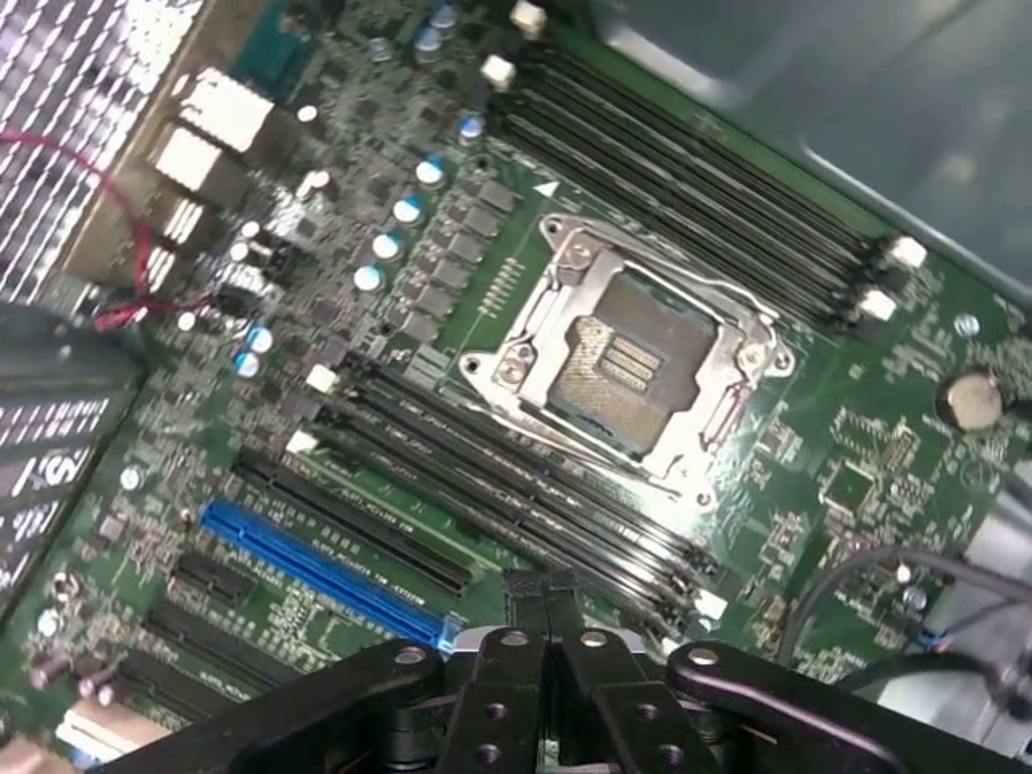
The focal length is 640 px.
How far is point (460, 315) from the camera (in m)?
0.222
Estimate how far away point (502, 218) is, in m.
0.221
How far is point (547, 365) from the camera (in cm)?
21.6
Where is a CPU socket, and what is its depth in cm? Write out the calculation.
Position in the image: (629, 366)
Endpoints: (580, 458), (676, 259)
Span in the image = sqrt((676 - 580)^2 + (458 - 259)^2) = 221 px
Real span ≈ 7.7 cm
Depth = focal length * real span / span in the image = 640 * 7.7 / 221 = 22.3 cm
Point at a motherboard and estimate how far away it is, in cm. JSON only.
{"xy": [528, 318], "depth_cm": 22.1}
